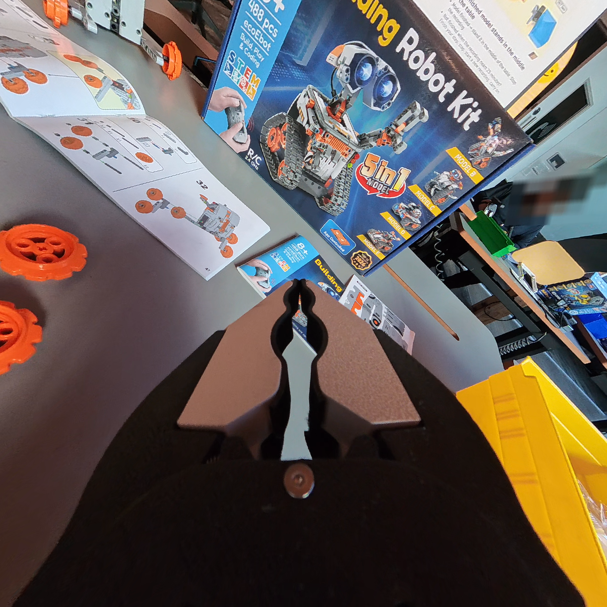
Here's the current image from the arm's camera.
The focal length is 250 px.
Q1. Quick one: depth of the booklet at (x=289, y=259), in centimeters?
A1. 29.5

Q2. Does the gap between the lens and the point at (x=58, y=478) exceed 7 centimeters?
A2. Yes.

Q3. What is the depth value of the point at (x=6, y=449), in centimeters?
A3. 11.4

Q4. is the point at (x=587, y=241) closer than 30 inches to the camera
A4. No.

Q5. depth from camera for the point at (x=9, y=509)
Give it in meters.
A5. 0.106

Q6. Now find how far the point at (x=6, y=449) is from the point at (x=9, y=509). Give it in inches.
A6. 1.0

